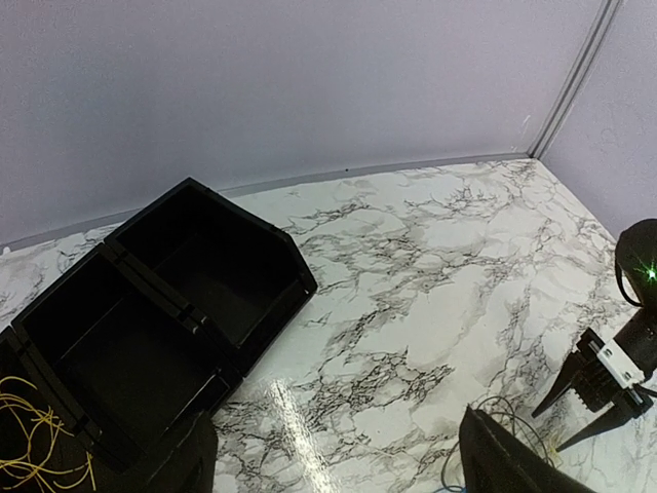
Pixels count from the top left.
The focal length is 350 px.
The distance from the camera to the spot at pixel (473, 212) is 52.9 cm.
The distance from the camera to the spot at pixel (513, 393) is 33.3 cm.
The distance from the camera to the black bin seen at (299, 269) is 33.4 cm.
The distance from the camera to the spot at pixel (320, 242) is 43.2 cm.
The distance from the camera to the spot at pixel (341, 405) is 30.4 cm.
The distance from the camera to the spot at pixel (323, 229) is 44.7 cm.
